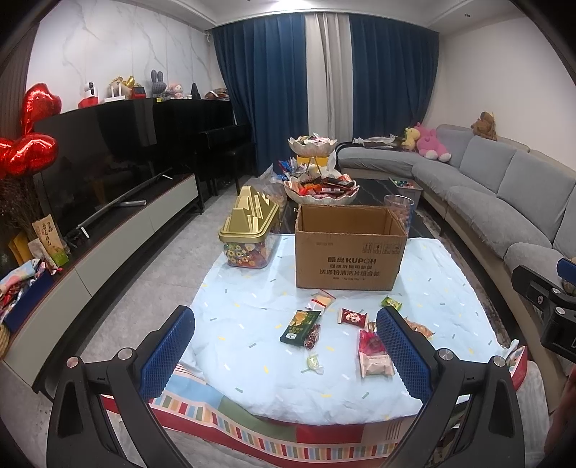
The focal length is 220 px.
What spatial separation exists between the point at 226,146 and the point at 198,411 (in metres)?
2.291

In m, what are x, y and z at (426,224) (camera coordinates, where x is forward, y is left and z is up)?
(1.561, -1.161, 0.169)

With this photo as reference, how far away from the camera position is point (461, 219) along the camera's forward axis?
1073mm

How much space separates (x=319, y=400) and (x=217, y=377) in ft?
0.584

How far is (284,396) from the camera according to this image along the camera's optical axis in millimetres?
295

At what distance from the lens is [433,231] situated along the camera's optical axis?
4.780 feet

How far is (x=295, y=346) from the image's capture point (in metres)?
0.379

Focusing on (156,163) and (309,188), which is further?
(156,163)

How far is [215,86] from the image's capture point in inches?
94.88

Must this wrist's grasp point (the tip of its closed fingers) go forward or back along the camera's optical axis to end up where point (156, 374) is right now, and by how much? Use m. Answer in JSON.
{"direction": "back", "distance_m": 0.068}

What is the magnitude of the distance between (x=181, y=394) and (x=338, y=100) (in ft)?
9.911

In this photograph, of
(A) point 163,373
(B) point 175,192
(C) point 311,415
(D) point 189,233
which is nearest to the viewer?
(A) point 163,373

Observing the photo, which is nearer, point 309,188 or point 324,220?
point 324,220

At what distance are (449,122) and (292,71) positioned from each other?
7.118 feet

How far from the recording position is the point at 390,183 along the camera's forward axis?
3.884 feet

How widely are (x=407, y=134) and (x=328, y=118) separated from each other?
102.2cm

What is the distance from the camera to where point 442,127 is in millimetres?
2087

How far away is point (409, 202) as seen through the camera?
60.9cm

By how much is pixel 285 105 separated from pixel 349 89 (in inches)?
33.36

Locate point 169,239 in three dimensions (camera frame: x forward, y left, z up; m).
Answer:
(1.562, 0.906, 0.041)

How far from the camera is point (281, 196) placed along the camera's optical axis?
94.1cm

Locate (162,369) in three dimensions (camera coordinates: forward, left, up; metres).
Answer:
(0.067, 0.048, -0.049)

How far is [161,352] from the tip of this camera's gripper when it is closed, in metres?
0.079

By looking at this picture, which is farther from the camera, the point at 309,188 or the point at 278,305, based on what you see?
the point at 309,188

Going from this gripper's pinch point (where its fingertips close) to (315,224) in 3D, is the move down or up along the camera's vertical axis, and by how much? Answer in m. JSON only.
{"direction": "up", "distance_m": 0.087}

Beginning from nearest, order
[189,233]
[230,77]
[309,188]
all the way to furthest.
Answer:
[309,188] → [189,233] → [230,77]

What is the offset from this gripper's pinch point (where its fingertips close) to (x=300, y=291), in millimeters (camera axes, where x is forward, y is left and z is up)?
(371, -34, -74)
